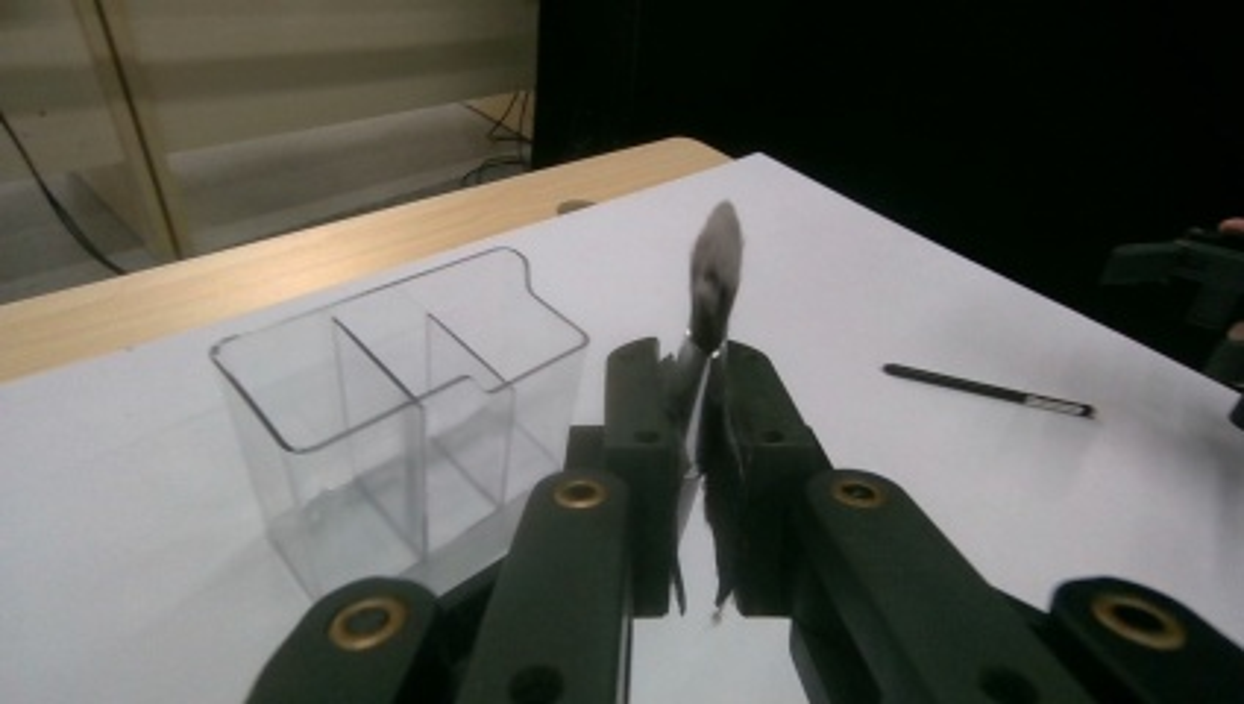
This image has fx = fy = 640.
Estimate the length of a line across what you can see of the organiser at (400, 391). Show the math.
True size ≈ 10.9 cm
Edges: (377, 288), (459, 532)
Apparent size = √((459 − 377)² + (532 − 288)²) = 257 px
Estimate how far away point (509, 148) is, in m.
2.089
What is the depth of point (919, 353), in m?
0.467
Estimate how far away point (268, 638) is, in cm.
23.8
